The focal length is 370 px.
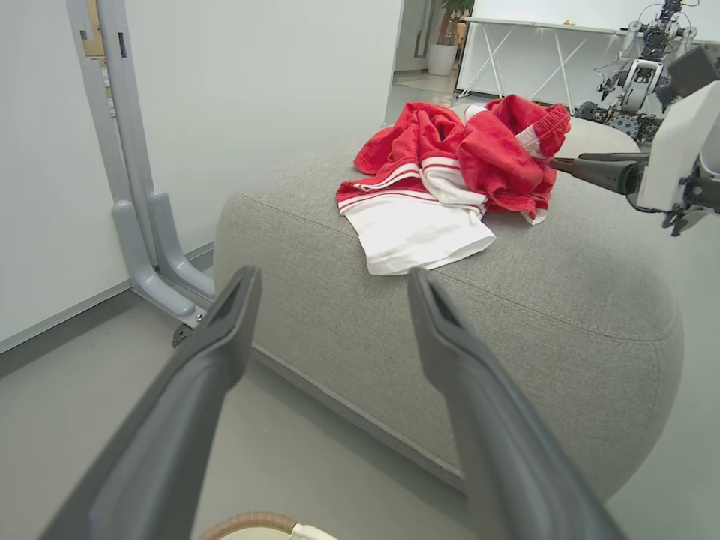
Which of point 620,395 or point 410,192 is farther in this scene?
point 410,192

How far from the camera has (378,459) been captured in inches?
21.26

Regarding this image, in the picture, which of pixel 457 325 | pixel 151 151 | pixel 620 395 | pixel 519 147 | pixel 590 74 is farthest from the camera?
pixel 590 74

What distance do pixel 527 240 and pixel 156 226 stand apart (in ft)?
2.069

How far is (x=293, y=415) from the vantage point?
57.7 centimetres

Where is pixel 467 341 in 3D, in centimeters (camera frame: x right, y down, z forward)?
(2.4, 1.6, 8.3)

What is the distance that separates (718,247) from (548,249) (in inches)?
56.70

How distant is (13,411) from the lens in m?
0.500

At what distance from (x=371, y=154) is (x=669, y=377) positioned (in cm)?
38.0

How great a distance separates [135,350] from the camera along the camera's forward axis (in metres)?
0.632

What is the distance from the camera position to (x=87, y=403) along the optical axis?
0.534 m

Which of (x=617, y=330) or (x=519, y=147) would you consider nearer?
(x=617, y=330)

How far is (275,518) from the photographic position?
321mm

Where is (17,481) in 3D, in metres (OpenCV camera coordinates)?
(-0.446, 0.280, 0.426)

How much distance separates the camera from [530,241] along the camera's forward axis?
1.268 ft

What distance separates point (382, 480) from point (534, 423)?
52.0cm

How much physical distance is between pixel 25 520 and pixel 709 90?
77.7 cm

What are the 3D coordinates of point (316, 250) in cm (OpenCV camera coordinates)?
(-4.9, -2.3, 41.5)

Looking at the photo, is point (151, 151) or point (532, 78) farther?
point (532, 78)

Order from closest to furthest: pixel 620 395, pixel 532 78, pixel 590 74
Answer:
pixel 620 395
pixel 590 74
pixel 532 78

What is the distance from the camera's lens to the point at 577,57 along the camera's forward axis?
3.153 m

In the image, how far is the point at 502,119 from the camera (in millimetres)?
441

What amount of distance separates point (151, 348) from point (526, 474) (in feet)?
2.353
